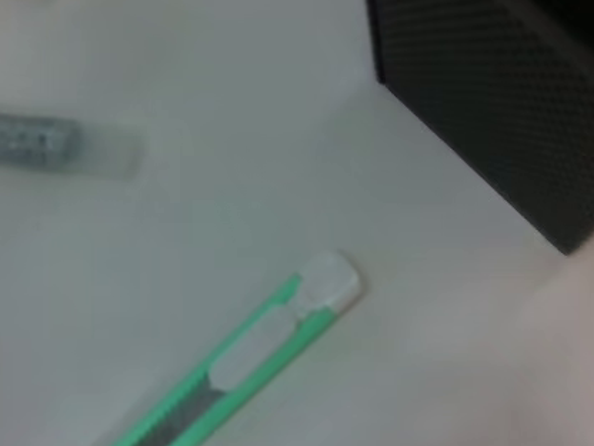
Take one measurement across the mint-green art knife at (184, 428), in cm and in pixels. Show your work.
Actual size ≈ 1.6 cm
Edges: (160, 402), (199, 443)
Size in the image = sqrt((199 - 160)^2 + (443 - 402)^2) = 57 px
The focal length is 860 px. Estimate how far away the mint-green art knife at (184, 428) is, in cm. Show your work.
Distance from the camera = focal length * actual size / size in the image = 860 * 1.6 / 57 = 24.1 cm
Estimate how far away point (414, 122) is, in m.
0.243
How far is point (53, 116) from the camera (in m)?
0.267
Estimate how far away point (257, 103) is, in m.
0.254
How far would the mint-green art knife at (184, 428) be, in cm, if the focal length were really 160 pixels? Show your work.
Distance from the camera = focal length * actual size / size in the image = 160 * 1.6 / 57 = 4.5 cm
